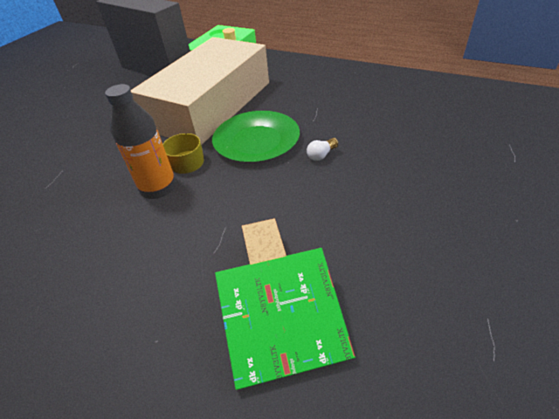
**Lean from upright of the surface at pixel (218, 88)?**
about 1°

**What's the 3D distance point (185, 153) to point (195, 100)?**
about 3.5 inches

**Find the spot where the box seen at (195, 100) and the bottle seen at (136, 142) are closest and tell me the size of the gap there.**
about 3.2 inches

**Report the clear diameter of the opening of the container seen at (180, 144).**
about 2.3 inches

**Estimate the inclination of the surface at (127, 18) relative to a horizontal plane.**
about 90°

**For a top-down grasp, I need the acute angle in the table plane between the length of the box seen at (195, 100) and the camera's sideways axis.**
about 62°

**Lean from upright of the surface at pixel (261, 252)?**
about 90°

